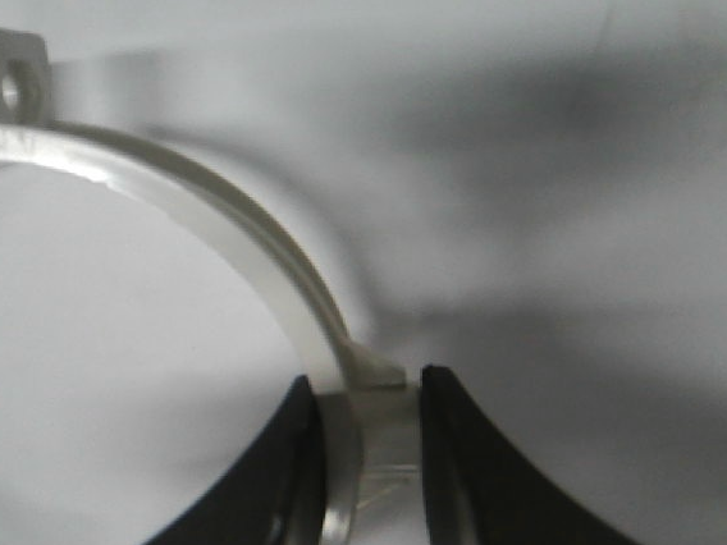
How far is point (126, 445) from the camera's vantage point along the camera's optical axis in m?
0.156

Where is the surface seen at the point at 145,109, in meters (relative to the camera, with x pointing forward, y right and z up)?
(0.141, -0.049, 0.037)

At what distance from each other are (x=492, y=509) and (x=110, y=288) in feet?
0.360

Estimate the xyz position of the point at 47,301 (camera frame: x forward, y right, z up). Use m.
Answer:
(0.151, -0.075, -0.007)

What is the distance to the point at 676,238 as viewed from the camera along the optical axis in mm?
138

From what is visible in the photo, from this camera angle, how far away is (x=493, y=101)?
0.448 feet

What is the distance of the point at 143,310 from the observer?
15.0cm

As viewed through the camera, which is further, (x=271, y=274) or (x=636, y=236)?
(x=636, y=236)

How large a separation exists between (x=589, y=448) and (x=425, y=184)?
0.071 metres

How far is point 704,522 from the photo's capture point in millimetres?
148

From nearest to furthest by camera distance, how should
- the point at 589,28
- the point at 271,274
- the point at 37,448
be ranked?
the point at 271,274
the point at 589,28
the point at 37,448

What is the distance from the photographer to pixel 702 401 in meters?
0.144

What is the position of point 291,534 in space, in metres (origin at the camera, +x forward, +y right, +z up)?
(0.068, -0.008, -0.028)

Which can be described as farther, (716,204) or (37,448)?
(37,448)

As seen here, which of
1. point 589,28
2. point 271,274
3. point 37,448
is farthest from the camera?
point 37,448

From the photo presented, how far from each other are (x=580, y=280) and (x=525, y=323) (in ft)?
0.050

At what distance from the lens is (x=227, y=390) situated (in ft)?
0.498

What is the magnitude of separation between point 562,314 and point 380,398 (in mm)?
55

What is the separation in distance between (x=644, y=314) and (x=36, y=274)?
0.140 metres

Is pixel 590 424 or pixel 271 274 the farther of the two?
pixel 590 424

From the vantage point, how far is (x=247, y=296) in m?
0.147

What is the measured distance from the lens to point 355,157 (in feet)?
0.461
